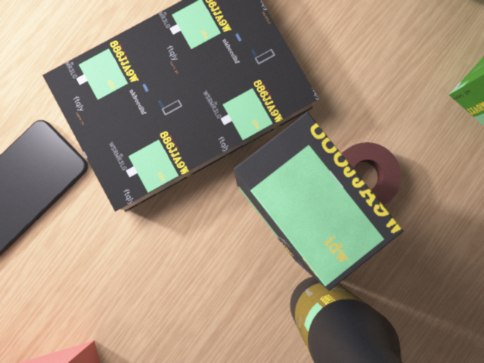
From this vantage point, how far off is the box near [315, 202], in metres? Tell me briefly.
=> Roughly 0.258 m.
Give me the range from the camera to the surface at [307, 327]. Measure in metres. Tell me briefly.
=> I'd say 0.309 m.
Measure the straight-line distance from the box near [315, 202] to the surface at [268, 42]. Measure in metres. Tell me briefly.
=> approx 0.210 m
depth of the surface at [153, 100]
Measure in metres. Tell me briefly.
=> It's about 0.399 m away.
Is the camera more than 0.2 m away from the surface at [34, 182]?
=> Yes
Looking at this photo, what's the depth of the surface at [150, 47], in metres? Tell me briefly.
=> Maybe 0.403 m.
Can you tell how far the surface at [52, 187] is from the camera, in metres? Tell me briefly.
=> 0.419 m.
